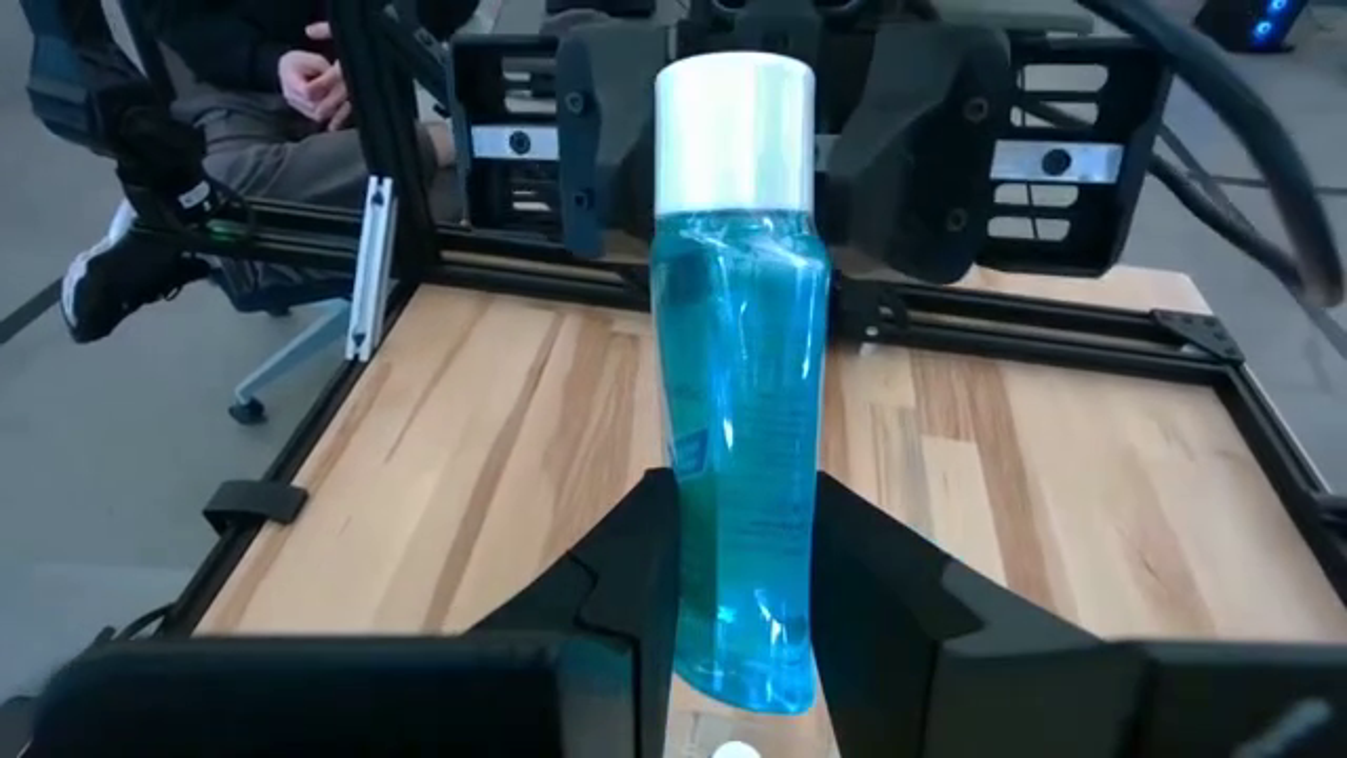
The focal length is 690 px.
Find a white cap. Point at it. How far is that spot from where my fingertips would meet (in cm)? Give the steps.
Where the fingertips would meet: at (740, 497), depth ≈ 10.9 cm
White cap: at (731, 95), depth ≈ 9.1 cm
Ahead = object depth − fingertip depth = 9.1 − 10.9 = -1.8 cm
Right of the fingertips ≈ -0.3 cm
Down from the fingertips ≈ -5.7 cm
Total distance = √(ahead² + right² + down²) = √((-1.8)² + (-0.3)² + (-5.7)²) = 6.0 cm
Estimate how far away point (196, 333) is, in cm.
170.9
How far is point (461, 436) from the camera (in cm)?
50.8
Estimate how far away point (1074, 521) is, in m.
0.487
